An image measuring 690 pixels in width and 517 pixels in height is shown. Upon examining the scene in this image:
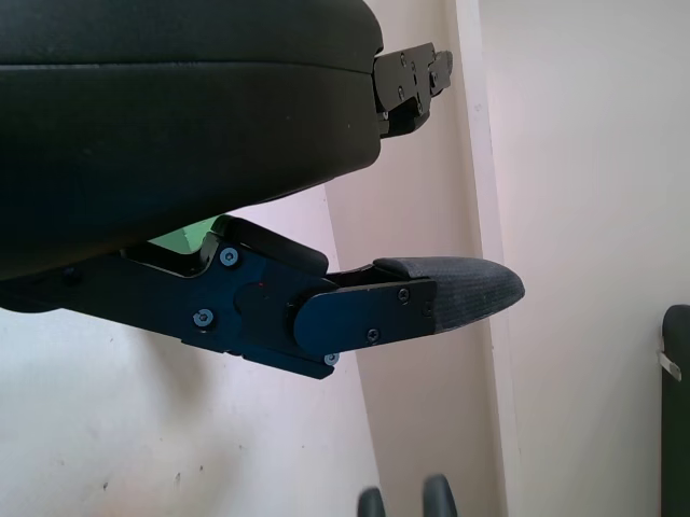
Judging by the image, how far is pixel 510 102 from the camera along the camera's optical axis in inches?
19.83

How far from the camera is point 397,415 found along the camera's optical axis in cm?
62.9

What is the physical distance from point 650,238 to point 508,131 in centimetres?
22.6

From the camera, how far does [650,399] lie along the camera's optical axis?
0.583 metres

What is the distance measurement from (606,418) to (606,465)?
82mm

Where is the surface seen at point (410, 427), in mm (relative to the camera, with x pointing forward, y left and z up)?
(631, -99, -259)

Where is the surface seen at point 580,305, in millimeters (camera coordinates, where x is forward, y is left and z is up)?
(560, -316, -68)

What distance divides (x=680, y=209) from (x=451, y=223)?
27.6 cm

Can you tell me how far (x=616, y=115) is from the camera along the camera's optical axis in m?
0.493

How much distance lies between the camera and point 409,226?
0.554 m

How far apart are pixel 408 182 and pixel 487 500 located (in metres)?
0.507

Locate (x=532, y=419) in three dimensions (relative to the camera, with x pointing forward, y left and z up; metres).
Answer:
(0.614, -0.275, -0.242)

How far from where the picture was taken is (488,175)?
49.5cm

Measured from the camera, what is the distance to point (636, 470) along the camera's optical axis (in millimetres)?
614

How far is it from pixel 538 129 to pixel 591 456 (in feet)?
1.578

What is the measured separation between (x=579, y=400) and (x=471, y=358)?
17.0 cm

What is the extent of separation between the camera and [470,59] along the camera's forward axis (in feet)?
1.507

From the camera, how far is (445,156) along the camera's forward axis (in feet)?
1.717
